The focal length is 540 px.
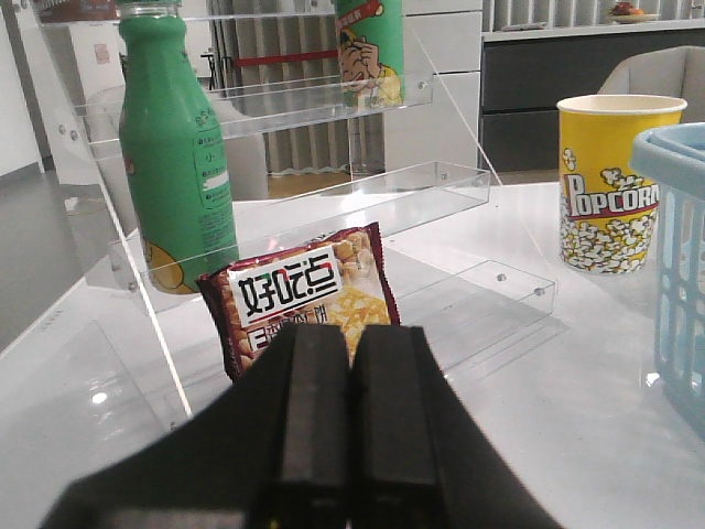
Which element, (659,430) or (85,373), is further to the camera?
(85,373)

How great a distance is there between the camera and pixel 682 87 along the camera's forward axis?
1492 mm

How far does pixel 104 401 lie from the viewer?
0.437 meters

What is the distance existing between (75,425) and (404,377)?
404 mm

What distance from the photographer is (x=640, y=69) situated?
1.502 metres

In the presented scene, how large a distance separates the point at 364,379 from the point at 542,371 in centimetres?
38.7

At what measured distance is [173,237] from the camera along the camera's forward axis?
365 millimetres

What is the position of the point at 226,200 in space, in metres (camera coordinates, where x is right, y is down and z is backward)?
(-0.089, -0.028, -0.381)

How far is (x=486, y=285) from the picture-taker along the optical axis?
58.5 centimetres

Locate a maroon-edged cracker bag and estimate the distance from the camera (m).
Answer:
[303, 295], 0.370 m

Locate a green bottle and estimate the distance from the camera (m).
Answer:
(177,149), 0.347 m

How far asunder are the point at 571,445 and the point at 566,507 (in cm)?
5.2

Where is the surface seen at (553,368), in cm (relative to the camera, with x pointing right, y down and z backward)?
(16.2, 10.4, -44.0)

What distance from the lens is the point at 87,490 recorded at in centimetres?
6.0

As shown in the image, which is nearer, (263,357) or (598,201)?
(263,357)

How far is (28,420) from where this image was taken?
1.378 ft

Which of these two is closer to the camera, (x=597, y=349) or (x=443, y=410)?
(x=443, y=410)

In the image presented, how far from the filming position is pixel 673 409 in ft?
1.268

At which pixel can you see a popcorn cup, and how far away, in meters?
[611,182], 0.543 meters

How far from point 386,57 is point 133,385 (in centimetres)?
36.9
